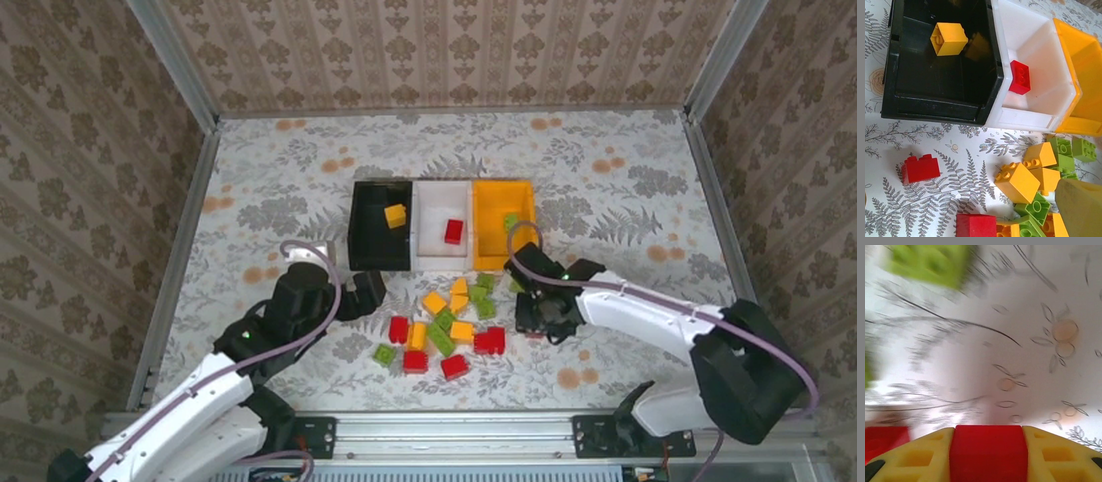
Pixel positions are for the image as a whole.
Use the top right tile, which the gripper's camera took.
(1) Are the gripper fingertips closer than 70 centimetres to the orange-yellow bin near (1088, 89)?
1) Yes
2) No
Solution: 1) Yes
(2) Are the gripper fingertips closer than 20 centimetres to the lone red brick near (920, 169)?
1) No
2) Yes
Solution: 2) Yes
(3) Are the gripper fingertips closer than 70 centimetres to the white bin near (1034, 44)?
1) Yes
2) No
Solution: 1) Yes
